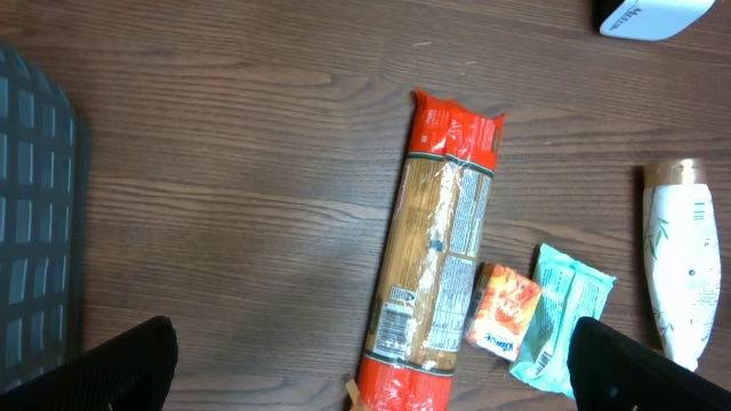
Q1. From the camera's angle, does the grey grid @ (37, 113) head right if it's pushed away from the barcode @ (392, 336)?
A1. no

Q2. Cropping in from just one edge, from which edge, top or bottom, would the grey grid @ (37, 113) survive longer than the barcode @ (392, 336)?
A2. bottom

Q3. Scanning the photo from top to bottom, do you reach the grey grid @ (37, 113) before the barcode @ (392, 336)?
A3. yes

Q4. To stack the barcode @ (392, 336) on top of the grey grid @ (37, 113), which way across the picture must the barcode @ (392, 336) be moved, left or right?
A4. left

